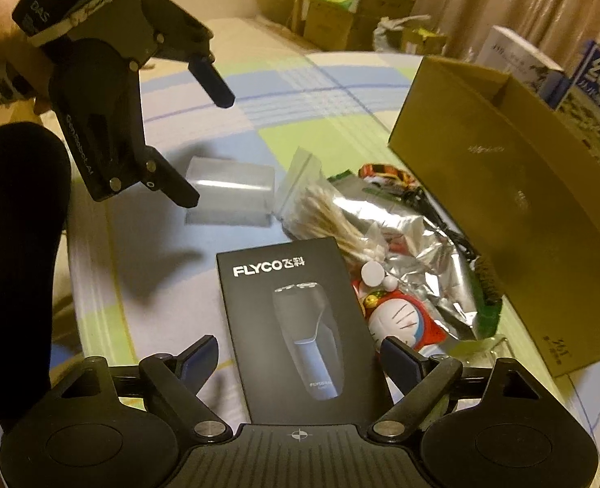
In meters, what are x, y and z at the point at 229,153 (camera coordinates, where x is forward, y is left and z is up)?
(0.300, 0.072, 0.094)

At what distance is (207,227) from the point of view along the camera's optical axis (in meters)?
0.24

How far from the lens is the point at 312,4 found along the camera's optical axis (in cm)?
103.4

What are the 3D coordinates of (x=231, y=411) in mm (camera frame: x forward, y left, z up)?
(170, 44, -105)

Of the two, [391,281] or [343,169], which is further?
[343,169]

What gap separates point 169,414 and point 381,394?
0.12 m

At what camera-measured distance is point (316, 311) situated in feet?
0.56

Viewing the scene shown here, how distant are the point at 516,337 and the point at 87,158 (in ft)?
1.19

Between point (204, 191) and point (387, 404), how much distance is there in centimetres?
20.4

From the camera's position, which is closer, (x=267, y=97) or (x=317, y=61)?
(x=267, y=97)

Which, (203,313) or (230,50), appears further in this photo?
(230,50)

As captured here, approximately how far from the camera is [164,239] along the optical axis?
232 millimetres

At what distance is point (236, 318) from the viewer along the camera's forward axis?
163 mm

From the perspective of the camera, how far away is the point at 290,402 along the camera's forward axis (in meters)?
0.14

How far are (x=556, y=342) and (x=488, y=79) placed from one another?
0.33 meters

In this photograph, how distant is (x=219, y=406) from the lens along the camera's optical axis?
0.17 meters

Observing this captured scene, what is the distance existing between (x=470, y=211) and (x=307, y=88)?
280mm

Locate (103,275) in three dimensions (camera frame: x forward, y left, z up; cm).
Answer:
(20.5, 15.5, -2.2)

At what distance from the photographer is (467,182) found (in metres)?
0.26

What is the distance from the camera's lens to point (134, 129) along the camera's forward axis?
0.447ft

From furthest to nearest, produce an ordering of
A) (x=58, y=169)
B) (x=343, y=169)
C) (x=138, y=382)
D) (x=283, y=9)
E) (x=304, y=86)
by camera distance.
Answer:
1. (x=283, y=9)
2. (x=304, y=86)
3. (x=343, y=169)
4. (x=58, y=169)
5. (x=138, y=382)

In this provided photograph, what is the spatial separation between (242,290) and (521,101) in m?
0.46

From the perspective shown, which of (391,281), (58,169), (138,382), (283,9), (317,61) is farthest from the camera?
(283,9)
